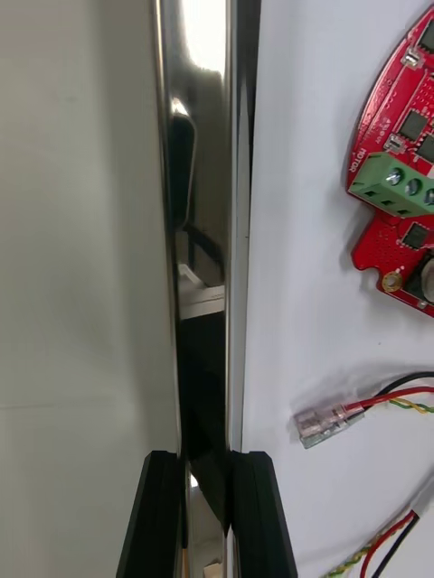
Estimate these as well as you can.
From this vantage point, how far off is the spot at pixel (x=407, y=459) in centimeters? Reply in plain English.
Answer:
Close to 15.3 centimetres.
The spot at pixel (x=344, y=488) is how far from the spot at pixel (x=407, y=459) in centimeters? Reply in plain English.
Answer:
My estimate is 3.0 centimetres.
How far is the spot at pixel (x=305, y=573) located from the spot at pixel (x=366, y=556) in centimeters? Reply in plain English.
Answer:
It comes to 3.1 centimetres.
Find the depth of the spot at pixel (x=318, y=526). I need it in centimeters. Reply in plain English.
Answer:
The spot at pixel (x=318, y=526) sits about 16.1 centimetres away.
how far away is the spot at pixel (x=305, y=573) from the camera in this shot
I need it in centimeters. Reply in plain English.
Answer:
It's roughly 17.2 centimetres from the lens.
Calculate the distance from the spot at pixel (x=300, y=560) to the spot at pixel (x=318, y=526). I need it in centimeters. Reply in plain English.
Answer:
Estimated: 2.3 centimetres.
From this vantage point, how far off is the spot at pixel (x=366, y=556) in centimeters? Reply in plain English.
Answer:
I'd estimate 17.3 centimetres.
